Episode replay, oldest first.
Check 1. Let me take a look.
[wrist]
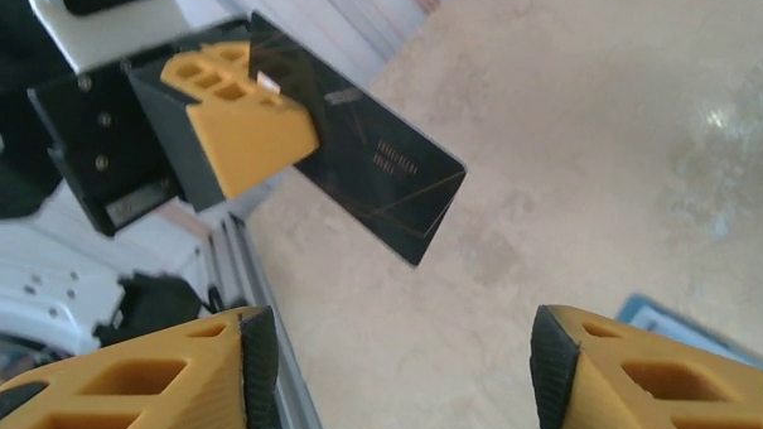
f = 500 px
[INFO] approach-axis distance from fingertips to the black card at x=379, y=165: 6.6 centimetres
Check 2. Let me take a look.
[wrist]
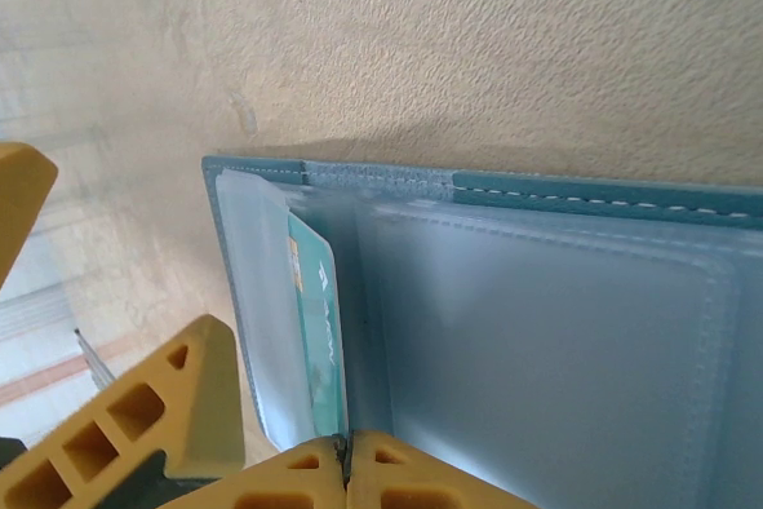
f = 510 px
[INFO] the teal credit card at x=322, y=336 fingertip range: 2.4 centimetres
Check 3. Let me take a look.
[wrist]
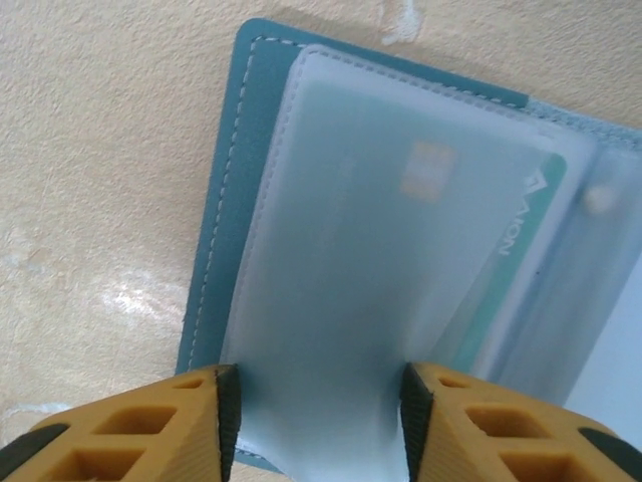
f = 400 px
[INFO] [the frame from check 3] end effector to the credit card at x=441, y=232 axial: 0.7 centimetres
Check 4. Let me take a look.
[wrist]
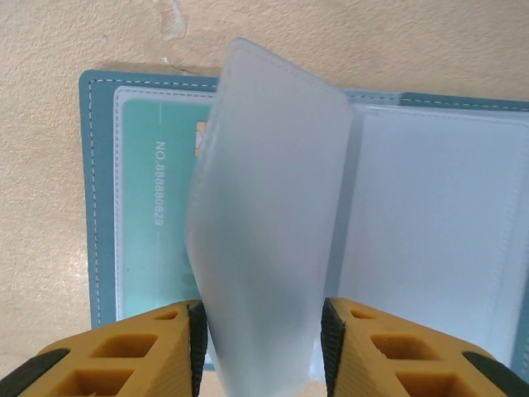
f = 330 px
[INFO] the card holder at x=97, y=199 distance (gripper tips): 6.7 centimetres
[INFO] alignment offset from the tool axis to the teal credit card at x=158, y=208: left: 3.6 centimetres, up: 2.1 centimetres
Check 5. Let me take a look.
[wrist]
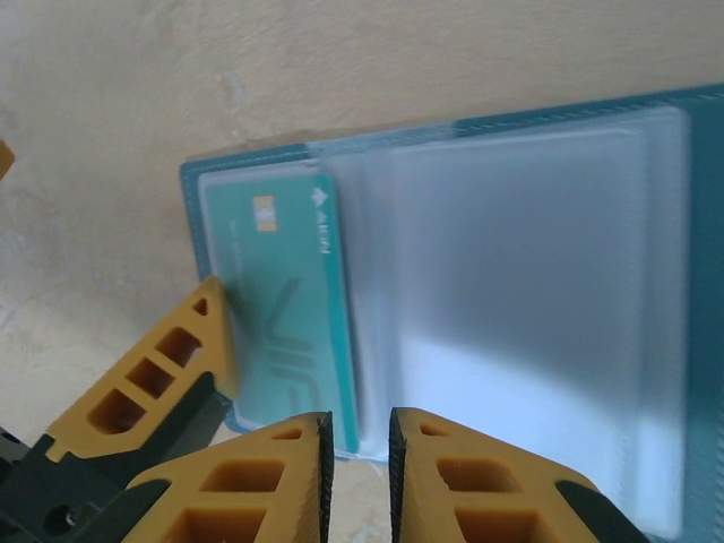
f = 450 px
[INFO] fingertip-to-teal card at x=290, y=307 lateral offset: left: 2.3 centimetres
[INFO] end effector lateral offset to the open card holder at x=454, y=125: right: 2.2 centimetres
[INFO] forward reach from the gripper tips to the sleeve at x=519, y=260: 2.7 centimetres
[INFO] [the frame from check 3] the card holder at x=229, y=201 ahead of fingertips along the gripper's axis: 1.3 centimetres
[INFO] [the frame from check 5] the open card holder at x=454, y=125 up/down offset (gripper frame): up: 5.5 centimetres
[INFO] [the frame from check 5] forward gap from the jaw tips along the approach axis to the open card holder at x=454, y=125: 4.5 centimetres
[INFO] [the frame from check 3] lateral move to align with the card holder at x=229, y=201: left: 2.1 centimetres
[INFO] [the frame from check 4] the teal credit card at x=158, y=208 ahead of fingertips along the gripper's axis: 2.6 centimetres
